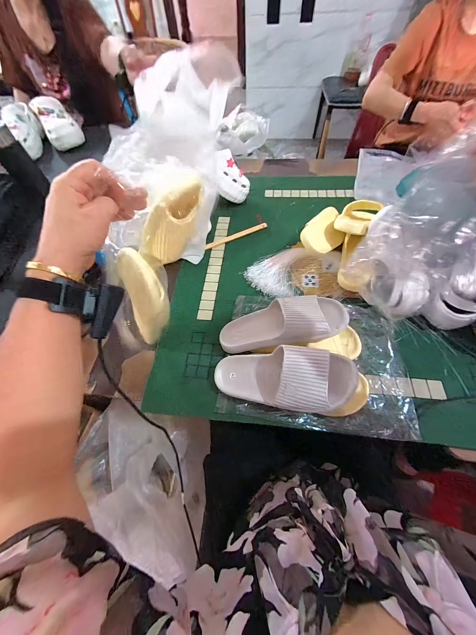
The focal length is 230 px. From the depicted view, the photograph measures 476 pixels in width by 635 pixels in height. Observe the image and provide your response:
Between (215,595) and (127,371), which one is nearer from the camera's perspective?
(215,595)

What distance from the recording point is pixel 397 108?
0.79 metres

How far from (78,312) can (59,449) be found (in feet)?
0.46

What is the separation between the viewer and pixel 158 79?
536 millimetres

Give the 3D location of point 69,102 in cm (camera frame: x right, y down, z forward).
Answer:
(-67.2, -85.4, 95.0)

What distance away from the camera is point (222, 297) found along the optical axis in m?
0.63

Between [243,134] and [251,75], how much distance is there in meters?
1.57

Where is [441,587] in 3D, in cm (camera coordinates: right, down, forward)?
(18.0, 23.9, 19.7)

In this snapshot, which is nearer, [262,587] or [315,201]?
[262,587]

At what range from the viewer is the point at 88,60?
85.9 centimetres

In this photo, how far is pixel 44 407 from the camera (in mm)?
222

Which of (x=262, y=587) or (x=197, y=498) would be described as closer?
(x=262, y=587)

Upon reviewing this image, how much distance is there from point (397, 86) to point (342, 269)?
80.9 centimetres

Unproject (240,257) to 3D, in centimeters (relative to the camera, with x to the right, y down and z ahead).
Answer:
(0.9, -17.7, 69.1)

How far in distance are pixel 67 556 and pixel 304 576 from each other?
0.706ft

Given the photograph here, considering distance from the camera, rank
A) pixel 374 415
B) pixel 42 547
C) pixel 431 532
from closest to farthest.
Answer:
pixel 42 547 → pixel 431 532 → pixel 374 415

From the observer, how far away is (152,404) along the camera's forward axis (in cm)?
48.8

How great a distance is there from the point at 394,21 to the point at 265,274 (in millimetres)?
2372

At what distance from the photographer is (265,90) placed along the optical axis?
6.852ft

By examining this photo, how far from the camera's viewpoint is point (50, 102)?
844mm

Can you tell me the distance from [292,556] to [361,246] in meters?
0.57

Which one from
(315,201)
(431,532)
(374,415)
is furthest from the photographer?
(315,201)

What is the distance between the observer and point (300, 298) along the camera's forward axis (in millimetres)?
482
